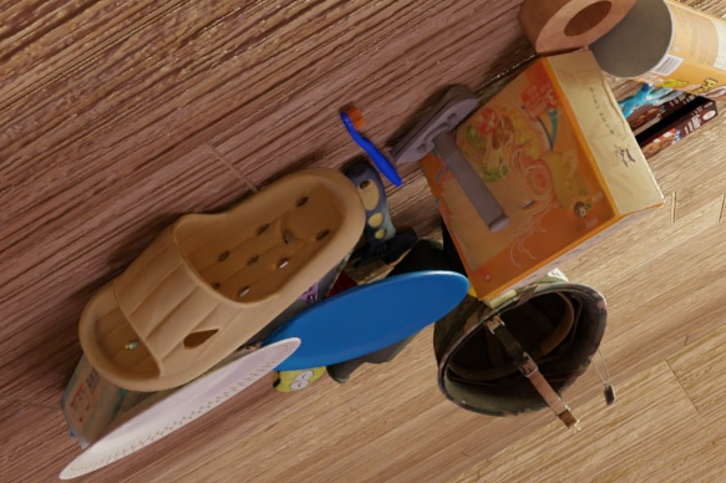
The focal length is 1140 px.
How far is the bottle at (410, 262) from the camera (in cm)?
128.4
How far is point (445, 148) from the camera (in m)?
0.939
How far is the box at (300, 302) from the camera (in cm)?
107.2
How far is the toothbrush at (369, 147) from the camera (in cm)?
96.8
